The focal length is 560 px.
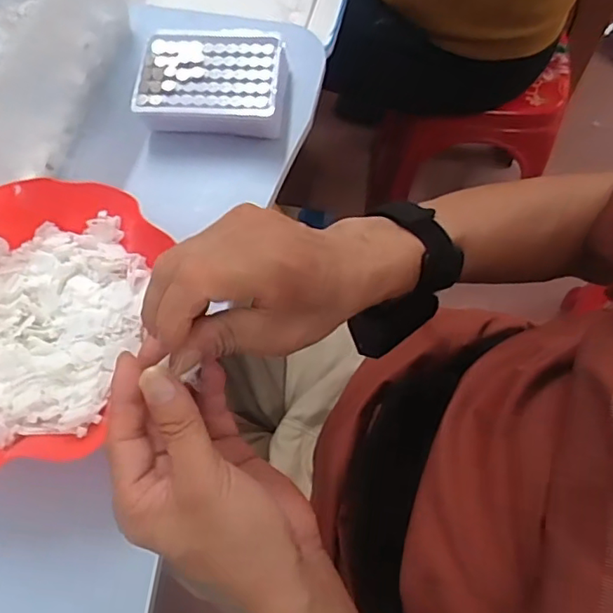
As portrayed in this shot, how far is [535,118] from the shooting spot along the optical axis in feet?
2.953

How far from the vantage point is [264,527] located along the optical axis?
266mm

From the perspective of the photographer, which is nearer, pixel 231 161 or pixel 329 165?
pixel 231 161

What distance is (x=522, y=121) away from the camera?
899mm

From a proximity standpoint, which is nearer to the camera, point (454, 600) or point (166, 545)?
point (166, 545)

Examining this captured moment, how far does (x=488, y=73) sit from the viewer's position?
2.758 feet

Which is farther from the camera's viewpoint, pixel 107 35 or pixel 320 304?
pixel 107 35

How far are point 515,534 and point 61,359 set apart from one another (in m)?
0.322

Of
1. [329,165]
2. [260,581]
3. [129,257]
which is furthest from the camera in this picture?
[329,165]

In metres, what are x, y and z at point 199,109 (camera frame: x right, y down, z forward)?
(-0.096, -0.177, 0.506)

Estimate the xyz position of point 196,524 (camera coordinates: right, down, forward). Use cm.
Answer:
(-5.1, 10.1, 26.0)

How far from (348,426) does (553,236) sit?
0.218 meters

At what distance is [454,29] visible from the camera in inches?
28.36

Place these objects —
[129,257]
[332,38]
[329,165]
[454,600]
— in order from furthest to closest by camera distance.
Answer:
[329,165] → [332,38] → [129,257] → [454,600]

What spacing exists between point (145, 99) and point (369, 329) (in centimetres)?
30.6

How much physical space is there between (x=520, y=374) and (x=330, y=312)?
136 mm

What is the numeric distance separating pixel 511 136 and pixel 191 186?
0.620 meters

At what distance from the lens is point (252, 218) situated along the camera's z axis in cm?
27.8

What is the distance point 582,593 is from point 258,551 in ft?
0.510

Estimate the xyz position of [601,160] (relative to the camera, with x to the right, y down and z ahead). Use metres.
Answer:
(0.822, -0.407, 1.568)

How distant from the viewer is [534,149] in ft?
3.116

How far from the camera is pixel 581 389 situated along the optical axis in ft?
1.031

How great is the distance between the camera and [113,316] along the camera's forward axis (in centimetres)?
42.3
